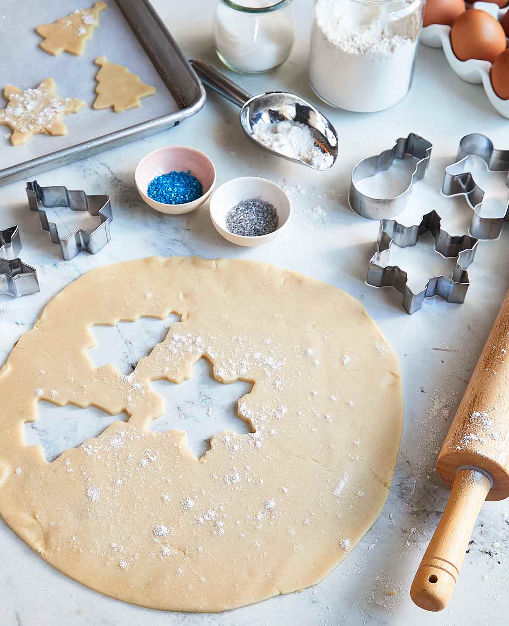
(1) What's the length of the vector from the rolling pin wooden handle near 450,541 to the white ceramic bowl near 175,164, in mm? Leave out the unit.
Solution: 454
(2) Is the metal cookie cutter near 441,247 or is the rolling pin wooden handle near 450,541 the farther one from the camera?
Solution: metal cookie cutter
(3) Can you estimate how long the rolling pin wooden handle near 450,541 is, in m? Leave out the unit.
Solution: 0.113
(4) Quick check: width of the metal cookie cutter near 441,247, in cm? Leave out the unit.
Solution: 8.8
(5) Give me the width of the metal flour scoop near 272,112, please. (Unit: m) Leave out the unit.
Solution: 0.059
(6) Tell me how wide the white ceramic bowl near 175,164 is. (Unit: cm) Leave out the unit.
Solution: 7.9
